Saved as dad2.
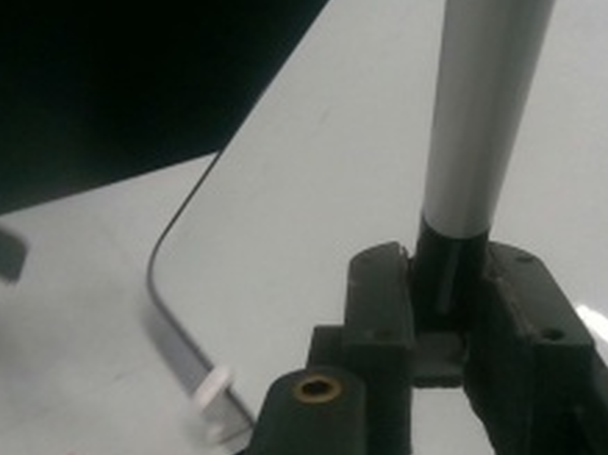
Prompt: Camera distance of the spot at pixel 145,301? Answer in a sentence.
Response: Measured from the camera, the spot at pixel 145,301 is 40.1 centimetres away.

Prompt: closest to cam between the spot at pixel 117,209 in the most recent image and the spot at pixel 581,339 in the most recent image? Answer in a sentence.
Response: Looking at the spot at pixel 117,209 in the most recent image and the spot at pixel 581,339 in the most recent image, what sits nearer the lens is the spot at pixel 581,339 in the most recent image.

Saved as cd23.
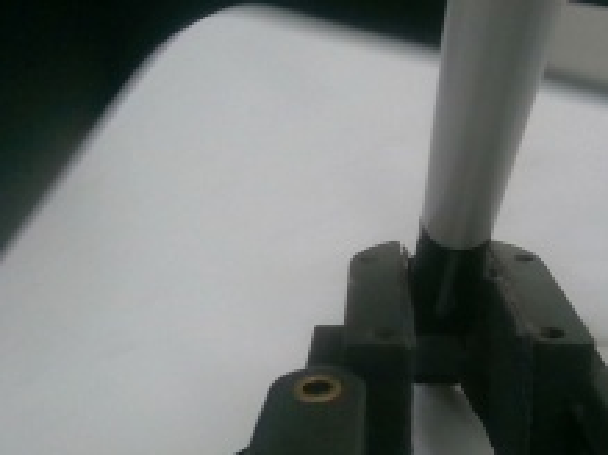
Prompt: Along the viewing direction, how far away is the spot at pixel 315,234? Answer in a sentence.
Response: In camera coordinates, the spot at pixel 315,234 has a depth of 14.8 centimetres.

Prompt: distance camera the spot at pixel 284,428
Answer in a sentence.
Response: Along the camera's viewing axis, the spot at pixel 284,428 is 6.3 centimetres out.

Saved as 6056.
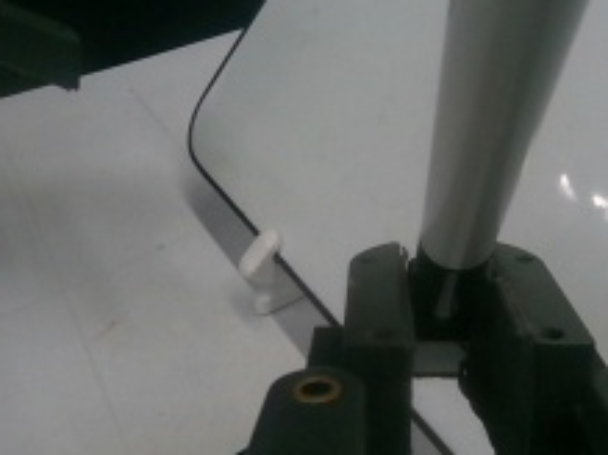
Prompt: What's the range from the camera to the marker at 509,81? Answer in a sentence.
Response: The marker at 509,81 is at a depth of 5.8 centimetres.

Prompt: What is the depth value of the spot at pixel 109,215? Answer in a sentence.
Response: Looking through the camera, the spot at pixel 109,215 is about 35.3 centimetres away.

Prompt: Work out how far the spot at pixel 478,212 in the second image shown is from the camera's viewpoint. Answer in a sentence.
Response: The range from the camera to the spot at pixel 478,212 in the second image shown is 7.9 centimetres.

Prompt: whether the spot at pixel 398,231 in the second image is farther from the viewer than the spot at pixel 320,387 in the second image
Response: Yes.

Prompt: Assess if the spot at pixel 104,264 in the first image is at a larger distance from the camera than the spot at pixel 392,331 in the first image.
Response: Yes.

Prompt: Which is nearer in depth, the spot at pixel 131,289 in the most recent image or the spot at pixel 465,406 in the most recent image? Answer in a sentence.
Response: Of the spot at pixel 465,406 in the most recent image and the spot at pixel 131,289 in the most recent image, the one nearer the lens is the spot at pixel 465,406 in the most recent image.

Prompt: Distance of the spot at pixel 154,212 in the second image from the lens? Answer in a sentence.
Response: Looking through the camera, the spot at pixel 154,212 in the second image is about 18.3 centimetres away.

